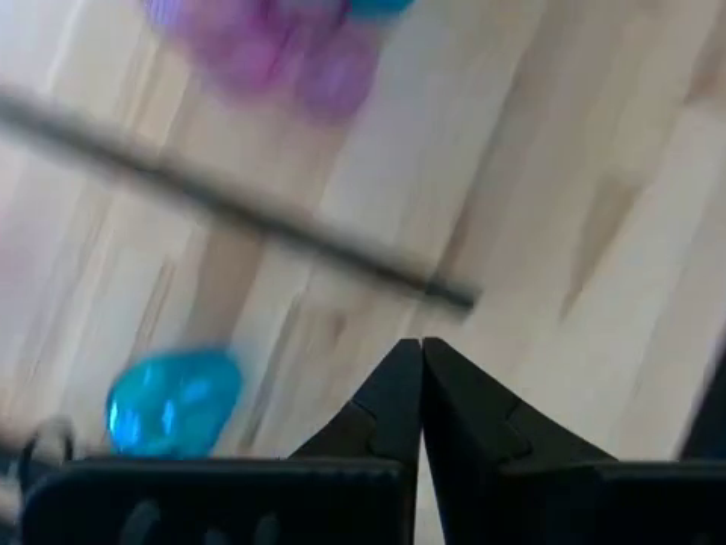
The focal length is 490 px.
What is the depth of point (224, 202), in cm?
36.2
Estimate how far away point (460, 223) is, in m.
0.368
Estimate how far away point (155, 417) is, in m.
0.296
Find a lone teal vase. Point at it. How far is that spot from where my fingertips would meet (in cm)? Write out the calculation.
Where the fingertips would meet: at (425, 362), depth ≈ 11.0 cm
Lone teal vase: at (176, 404), depth ≈ 30.0 cm
Ahead = object depth − fingertip depth = 30.0 − 11.0 = 19.0 cm
Right of the fingertips ≈ -13.5 cm
Down from the fingertips ≈ 6.0 cm
Distance = √(ahead² + right² + down²) = √(19.0² + (-13.5)² + 6.0²) = 24.1 cm
